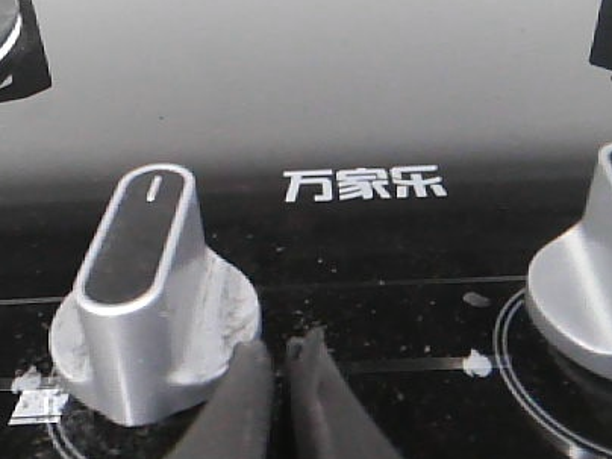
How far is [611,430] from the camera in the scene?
0.155 m

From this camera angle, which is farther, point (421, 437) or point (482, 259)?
point (482, 259)

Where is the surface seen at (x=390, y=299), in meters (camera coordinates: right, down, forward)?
(0.021, 0.017, 0.186)

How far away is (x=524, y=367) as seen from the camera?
168 millimetres

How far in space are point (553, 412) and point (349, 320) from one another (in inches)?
1.91

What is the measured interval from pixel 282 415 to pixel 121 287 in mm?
41

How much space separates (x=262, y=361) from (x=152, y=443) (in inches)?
2.43

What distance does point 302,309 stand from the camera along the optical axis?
0.603 feet

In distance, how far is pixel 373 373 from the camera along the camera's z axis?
16.8 cm

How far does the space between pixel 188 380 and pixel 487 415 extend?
62 mm

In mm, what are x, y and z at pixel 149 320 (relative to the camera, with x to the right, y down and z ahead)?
(-27, 16, 129)

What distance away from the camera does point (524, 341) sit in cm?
17.4

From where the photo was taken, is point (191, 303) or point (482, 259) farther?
point (482, 259)

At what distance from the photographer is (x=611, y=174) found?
155 mm

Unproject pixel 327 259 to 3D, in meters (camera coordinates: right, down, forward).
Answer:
(0.006, 0.008, 0.199)

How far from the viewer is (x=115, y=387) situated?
13.6 centimetres

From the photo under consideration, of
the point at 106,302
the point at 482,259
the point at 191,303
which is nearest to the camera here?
the point at 106,302

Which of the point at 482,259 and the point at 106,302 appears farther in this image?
the point at 482,259

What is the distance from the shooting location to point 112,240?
140 millimetres

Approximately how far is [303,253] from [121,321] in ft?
0.264

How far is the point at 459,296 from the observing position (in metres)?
0.187

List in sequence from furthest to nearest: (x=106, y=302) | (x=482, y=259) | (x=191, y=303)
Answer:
(x=482, y=259), (x=191, y=303), (x=106, y=302)

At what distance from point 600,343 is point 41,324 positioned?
0.125 meters
